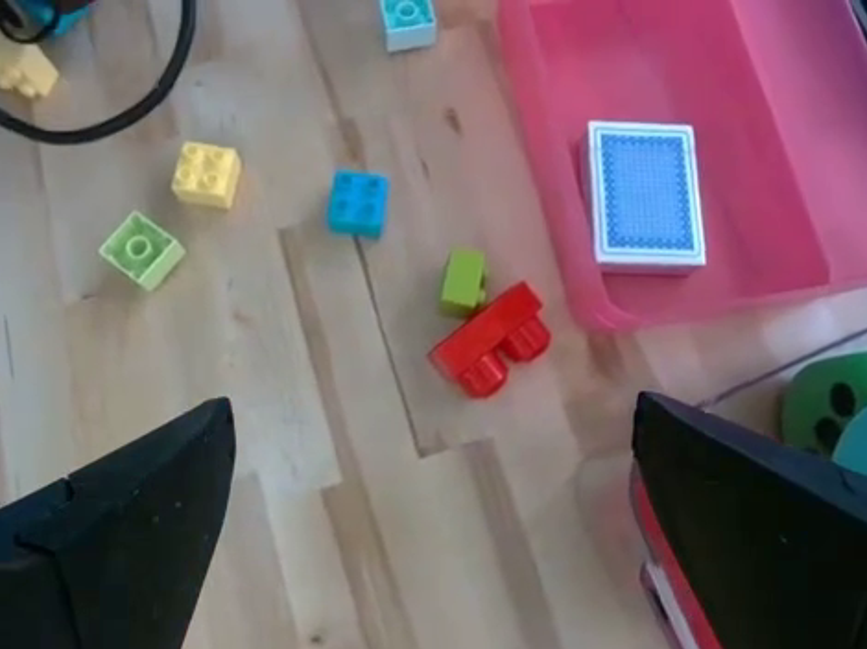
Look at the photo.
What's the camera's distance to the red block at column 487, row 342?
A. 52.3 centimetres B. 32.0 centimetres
B. 32.0 centimetres
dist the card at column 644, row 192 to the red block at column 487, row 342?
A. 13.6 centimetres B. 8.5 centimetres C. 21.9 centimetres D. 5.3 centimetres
A. 13.6 centimetres
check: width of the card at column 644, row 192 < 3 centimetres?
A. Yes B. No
B. No
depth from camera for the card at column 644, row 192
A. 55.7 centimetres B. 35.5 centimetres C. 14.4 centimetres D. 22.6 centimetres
B. 35.5 centimetres
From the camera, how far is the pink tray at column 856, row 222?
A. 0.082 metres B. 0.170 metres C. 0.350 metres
C. 0.350 metres
